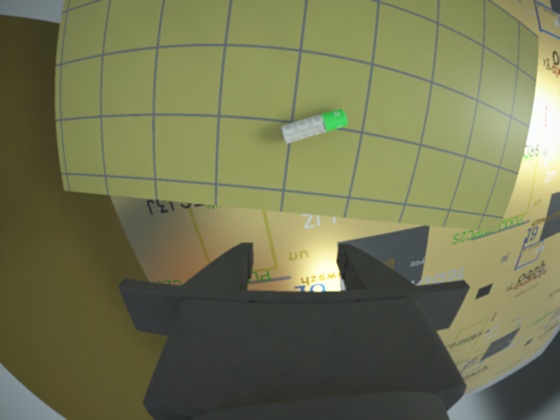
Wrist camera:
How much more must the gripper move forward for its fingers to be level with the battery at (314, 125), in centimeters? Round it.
Approximately 8 cm.

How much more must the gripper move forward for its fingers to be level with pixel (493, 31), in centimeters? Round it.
Approximately 9 cm.

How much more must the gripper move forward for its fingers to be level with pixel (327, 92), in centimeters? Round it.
Approximately 10 cm.

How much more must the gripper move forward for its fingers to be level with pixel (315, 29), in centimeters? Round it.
Approximately 9 cm.

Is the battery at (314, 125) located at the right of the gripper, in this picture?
Yep.

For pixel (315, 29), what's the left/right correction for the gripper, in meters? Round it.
My estimate is 0.02 m to the right.

